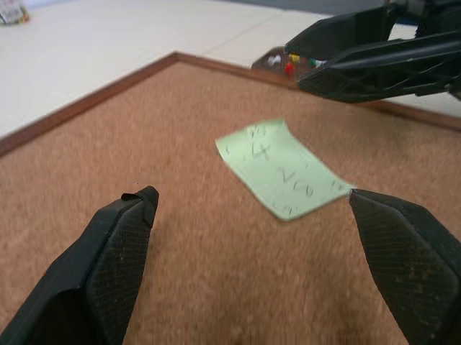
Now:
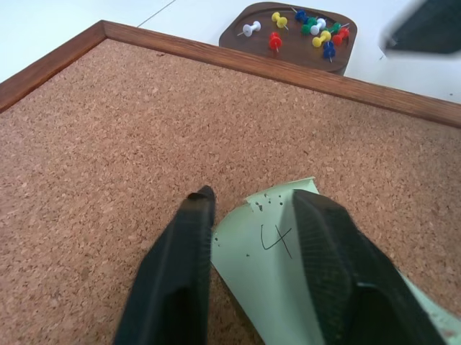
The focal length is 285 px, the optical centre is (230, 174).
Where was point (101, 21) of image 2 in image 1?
[175, 50]
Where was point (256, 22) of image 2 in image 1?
[277, 56]
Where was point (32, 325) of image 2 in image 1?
[142, 175]
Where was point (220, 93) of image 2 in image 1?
[249, 92]
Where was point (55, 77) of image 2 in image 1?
[147, 79]
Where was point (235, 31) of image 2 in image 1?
[263, 62]
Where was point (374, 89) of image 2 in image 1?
hidden
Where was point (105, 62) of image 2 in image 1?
[177, 73]
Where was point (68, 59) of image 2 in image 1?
[154, 70]
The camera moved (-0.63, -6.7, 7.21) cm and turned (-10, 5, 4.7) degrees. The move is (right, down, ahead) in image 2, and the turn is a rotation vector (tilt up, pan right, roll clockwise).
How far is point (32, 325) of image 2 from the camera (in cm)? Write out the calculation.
Same point in image 1: (142, 175)
Lens distortion: too large to triangulate
Depth ~ 8.3 cm
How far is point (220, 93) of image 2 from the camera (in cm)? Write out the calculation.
Same point in image 1: (249, 92)
Lens distortion: small
Without the rotation = (249, 92) rotated by (10, -5, -4.7) degrees = (215, 34)
Parallax in y = 34 - 93 = -59 px
Pixels from centre = 34 - 174 = -140 px
Depth = (focal length * move down - pixels from centre * move ahead) / parallax = (285 * (-6.7) - (-140) * 7.21) / (-59) = (-1909.5 - (-1009.4)) / (-59) = -900.1 / (-59) = 15.3 cm
